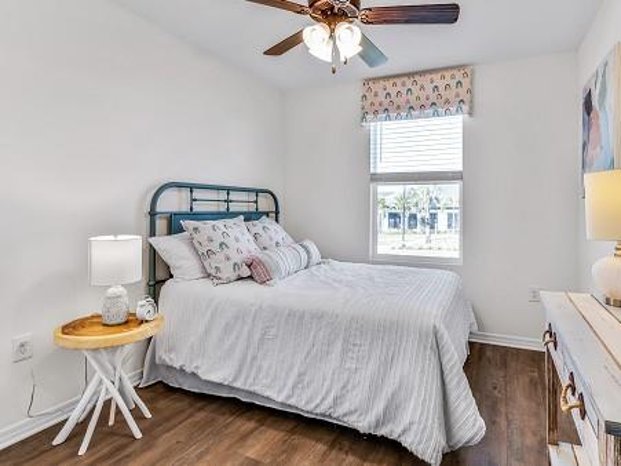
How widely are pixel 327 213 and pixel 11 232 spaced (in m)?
2.62

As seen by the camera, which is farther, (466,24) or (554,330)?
(466,24)

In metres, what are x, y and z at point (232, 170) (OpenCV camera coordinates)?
(-0.73, -0.60, 3.57)

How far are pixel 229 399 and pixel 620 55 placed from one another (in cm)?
308

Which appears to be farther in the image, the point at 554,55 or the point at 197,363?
the point at 554,55

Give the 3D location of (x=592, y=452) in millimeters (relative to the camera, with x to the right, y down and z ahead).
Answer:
(818, 637, 966)

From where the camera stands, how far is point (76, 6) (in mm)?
2362

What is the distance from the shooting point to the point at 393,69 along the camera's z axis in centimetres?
341

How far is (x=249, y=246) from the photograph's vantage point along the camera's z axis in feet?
9.43

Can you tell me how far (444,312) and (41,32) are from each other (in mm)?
2744

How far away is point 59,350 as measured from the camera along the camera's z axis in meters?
2.31

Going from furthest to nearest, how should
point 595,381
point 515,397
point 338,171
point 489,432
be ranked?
point 338,171
point 515,397
point 489,432
point 595,381

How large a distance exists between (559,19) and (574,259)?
188 centimetres

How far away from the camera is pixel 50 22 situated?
2254mm

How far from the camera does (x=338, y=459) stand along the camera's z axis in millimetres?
1768

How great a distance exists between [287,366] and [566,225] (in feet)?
8.56

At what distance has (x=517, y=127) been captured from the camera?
3074 millimetres

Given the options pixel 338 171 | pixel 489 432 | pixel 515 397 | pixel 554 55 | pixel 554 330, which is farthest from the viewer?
pixel 338 171

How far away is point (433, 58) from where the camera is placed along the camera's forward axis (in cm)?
314

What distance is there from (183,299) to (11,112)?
1374 millimetres

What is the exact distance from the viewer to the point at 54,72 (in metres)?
2.27

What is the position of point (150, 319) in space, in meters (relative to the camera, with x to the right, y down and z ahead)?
(-0.89, 0.49, 2.16)
